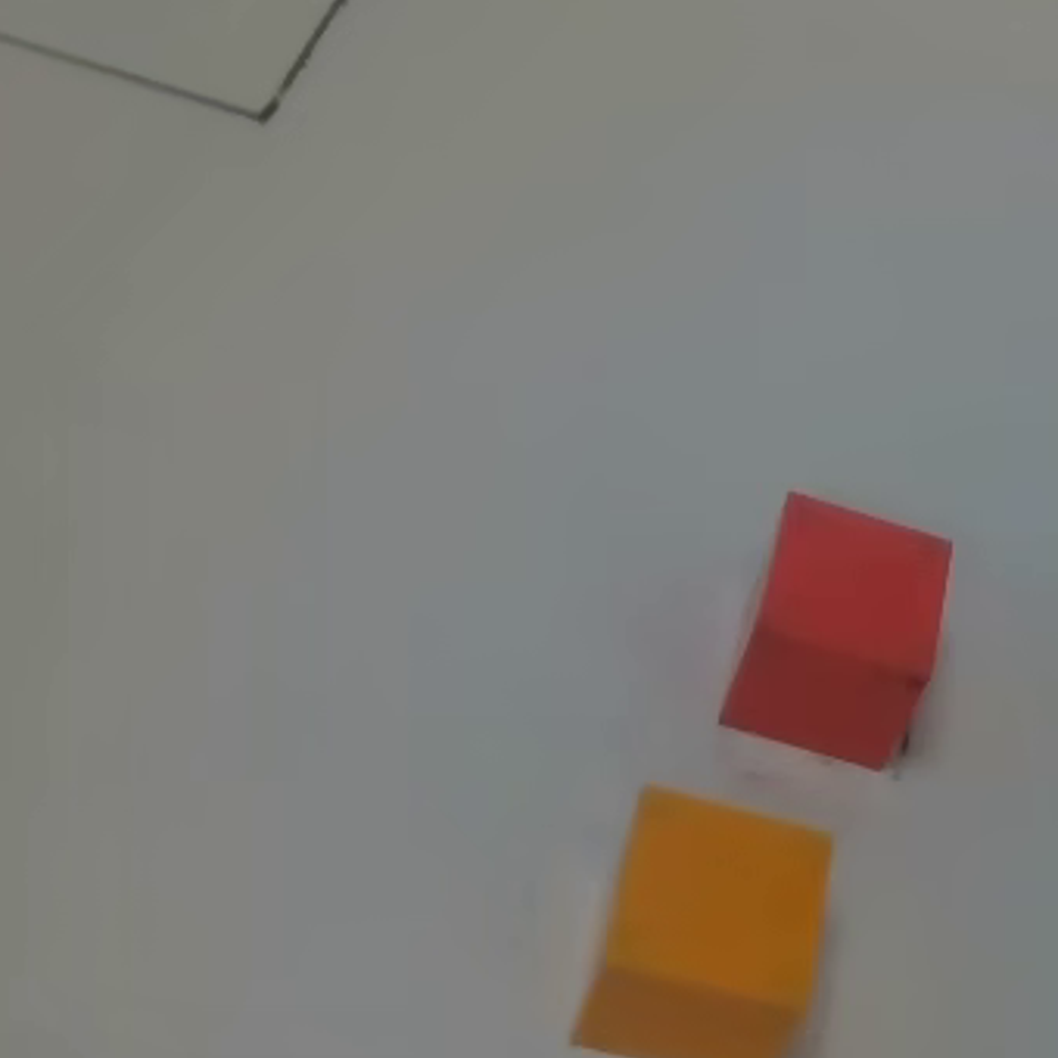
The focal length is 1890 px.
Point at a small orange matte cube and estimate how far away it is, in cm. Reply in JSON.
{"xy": [720, 903], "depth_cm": 35.6}
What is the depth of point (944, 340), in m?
0.529
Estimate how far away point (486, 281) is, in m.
0.493
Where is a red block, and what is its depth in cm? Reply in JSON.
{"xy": [838, 667], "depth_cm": 40.5}
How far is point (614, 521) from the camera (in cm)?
45.8
